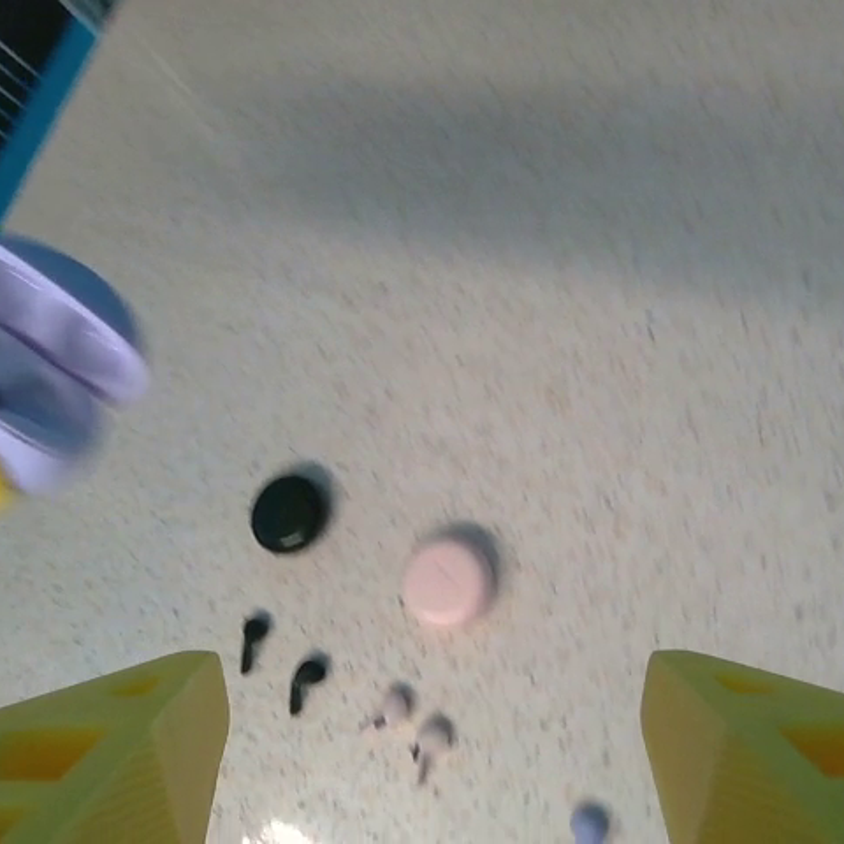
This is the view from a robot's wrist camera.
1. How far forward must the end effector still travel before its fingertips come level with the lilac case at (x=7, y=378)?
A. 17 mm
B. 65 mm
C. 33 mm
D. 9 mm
B. 65 mm
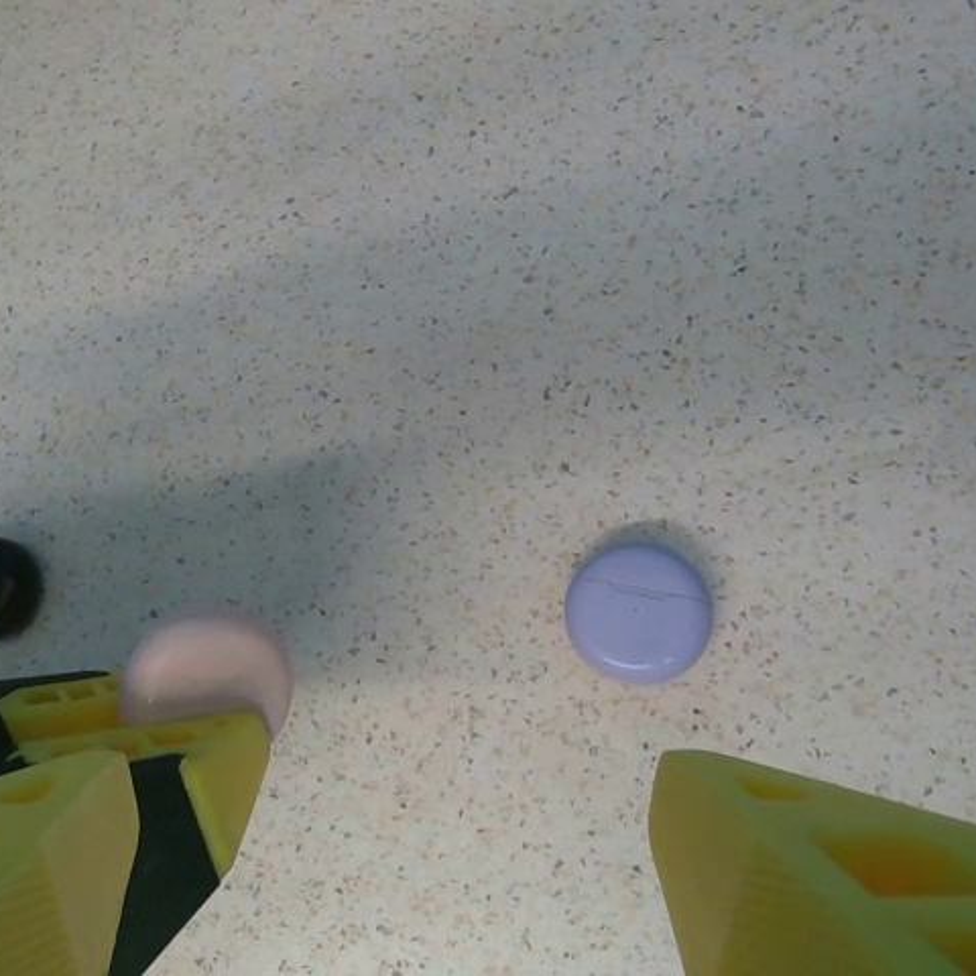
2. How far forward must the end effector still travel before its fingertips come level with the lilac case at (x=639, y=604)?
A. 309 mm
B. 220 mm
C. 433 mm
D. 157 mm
D. 157 mm
